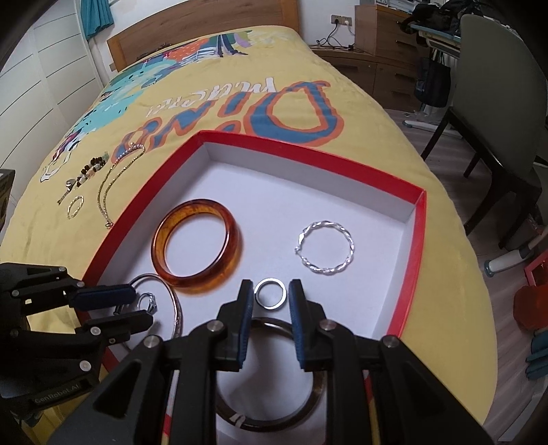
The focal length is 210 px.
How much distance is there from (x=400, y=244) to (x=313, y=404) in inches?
4.88

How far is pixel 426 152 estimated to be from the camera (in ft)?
2.30

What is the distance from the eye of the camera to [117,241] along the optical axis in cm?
14.3

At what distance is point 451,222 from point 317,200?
0.14 m

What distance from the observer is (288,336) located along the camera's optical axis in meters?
0.12

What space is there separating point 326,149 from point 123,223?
209 millimetres

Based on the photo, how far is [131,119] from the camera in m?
0.36

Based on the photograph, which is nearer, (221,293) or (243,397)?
(243,397)

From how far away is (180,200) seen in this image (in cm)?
18.7

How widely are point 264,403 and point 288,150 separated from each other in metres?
0.18

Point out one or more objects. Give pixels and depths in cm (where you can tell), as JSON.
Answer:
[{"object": "plain silver ring", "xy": [270, 293]}, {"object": "setting", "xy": [147, 303], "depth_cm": 13.8}, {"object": "amber bangle", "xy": [196, 246]}, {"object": "chair", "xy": [497, 103]}, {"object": "beaded bracelet", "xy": [91, 171]}, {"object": "twisted silver bracelet", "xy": [324, 246]}]

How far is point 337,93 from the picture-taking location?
11.87 inches

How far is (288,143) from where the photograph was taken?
0.15 m

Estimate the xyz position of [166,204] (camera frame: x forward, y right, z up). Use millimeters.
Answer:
(179, -97, 24)

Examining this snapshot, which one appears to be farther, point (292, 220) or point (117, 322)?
point (292, 220)

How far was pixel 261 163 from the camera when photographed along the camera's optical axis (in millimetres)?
180

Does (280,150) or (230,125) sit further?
(230,125)

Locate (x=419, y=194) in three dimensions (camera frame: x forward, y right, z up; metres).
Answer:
(0.118, 0.102, 0.025)
